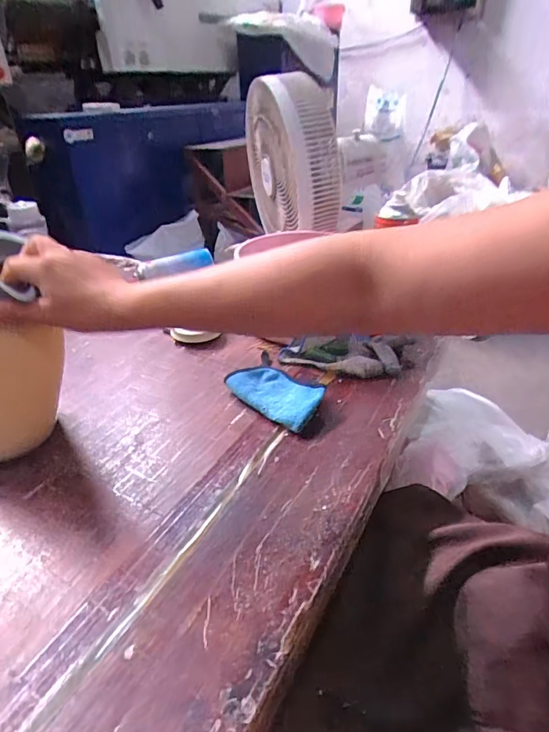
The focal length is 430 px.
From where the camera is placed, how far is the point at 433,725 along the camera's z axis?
0.382 metres

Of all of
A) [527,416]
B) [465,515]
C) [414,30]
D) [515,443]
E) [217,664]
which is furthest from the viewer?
[414,30]

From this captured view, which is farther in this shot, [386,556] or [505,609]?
[386,556]

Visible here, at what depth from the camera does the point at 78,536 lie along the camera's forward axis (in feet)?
1.411

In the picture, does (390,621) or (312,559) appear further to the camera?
(390,621)

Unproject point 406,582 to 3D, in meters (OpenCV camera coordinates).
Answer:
(0.143, 0.233, 0.468)

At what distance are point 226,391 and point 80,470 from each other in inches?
8.41

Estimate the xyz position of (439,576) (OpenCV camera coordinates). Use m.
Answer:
(0.174, 0.222, 0.458)

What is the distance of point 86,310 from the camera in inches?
15.45

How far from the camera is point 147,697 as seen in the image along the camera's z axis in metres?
0.308

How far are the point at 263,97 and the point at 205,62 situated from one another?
66.05 inches

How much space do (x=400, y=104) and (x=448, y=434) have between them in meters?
2.013

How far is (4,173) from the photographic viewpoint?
5.877ft

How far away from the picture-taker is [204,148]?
6.266 ft

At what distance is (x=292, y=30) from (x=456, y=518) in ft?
6.117

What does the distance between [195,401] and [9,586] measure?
0.980 ft

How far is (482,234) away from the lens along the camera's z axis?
0.274m

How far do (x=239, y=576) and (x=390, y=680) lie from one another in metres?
0.183

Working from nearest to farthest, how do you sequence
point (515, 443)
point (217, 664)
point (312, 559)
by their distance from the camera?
point (217, 664) → point (312, 559) → point (515, 443)

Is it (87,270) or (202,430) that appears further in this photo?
(202,430)

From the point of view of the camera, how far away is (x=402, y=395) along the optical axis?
1.984ft

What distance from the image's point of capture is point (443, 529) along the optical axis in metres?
0.501

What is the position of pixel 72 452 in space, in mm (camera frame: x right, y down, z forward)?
(-245, 106, 527)
